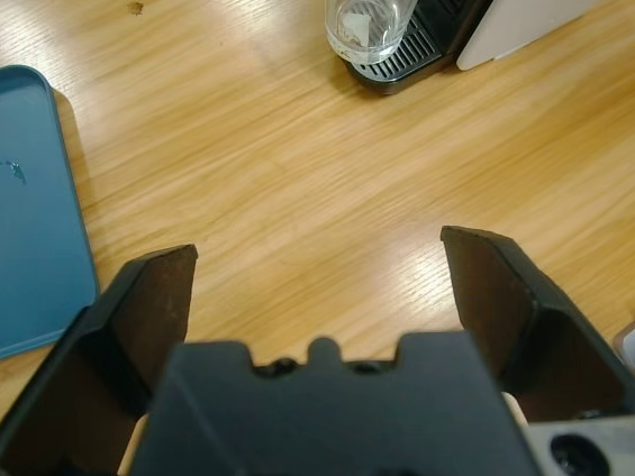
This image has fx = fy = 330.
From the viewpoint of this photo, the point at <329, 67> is 12.6 inches away.
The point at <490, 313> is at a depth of 3.6 inches.
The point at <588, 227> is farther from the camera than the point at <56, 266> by 1.6 inches.
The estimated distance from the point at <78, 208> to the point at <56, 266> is 1.9 inches.
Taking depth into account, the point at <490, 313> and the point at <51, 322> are 12.0 inches apart.
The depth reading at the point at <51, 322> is 9.9 inches.
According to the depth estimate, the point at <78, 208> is 10.6 inches from the camera.
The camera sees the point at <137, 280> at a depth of 3.4 inches.
